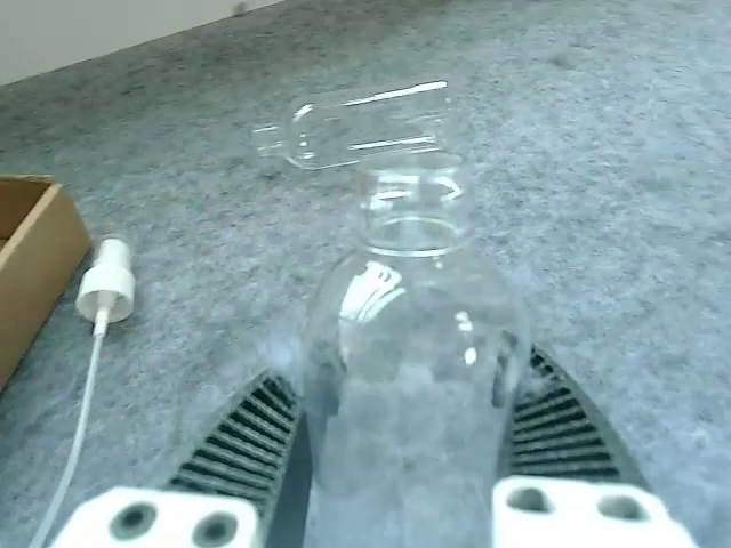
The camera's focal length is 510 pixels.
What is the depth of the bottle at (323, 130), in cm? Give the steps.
Physical size ≈ 13.0 cm
Edge pixels: (254, 142), (447, 110)
Size in pixels = √((447 − 254)² + (142 − 110)²) = 196 px
Depth = focal length × physical size / size in pixels = 510 × 13.0 / 196 = 33.8 cm
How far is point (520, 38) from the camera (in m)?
0.41
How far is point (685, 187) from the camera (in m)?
0.29
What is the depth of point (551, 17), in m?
0.43
